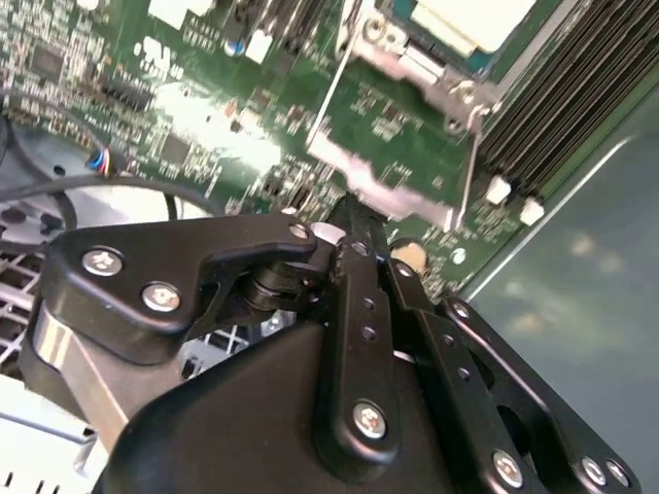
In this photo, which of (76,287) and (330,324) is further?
(330,324)

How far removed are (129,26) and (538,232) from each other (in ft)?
0.654

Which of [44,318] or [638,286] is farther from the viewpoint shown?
[638,286]

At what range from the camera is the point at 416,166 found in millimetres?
188

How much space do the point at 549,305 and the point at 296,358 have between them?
0.594 ft

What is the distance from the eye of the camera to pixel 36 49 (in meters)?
0.162

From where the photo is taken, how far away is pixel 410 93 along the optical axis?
0.171 meters

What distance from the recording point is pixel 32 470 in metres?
0.170

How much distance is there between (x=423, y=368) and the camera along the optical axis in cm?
8.9

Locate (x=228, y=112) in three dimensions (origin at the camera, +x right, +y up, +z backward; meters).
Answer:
(-0.043, 0.057, -0.175)

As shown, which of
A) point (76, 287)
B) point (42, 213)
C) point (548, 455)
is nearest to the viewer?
point (76, 287)

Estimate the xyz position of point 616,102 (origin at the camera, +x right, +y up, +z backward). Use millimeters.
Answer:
(123, 61, -172)

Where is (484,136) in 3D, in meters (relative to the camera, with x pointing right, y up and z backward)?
(0.069, 0.048, -0.180)

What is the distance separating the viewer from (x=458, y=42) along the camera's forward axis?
0.511ft

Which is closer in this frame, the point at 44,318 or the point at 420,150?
the point at 44,318

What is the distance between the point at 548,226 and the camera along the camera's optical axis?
192 mm

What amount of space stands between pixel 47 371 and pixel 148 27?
0.139m

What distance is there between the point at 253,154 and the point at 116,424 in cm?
14.2

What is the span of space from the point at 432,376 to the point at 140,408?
55 millimetres

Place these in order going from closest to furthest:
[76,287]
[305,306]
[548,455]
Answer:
[76,287] < [548,455] < [305,306]

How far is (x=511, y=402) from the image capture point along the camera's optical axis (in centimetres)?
9.9

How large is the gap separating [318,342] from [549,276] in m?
0.160

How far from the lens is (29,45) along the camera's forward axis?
0.162 metres
